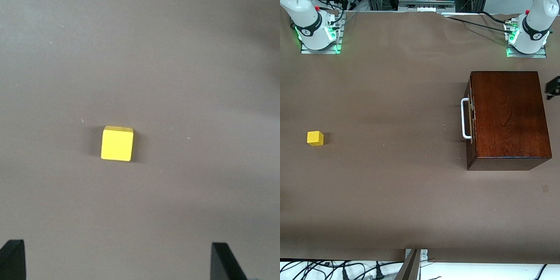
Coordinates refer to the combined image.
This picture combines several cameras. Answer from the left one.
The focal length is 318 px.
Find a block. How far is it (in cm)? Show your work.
Position in the image: (117, 143)
Opposite edges: (116, 161), (119, 126)
Apparent span = √((119 - 116)² + (161 - 126)²) = 35 px
Physical span ≈ 5.7 cm
Distance from the camera = focal length · physical span / apparent span = 318 · 5.7 / 35 = 51.8 cm
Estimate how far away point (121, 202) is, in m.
0.595
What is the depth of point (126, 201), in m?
0.595
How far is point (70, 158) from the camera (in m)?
0.579
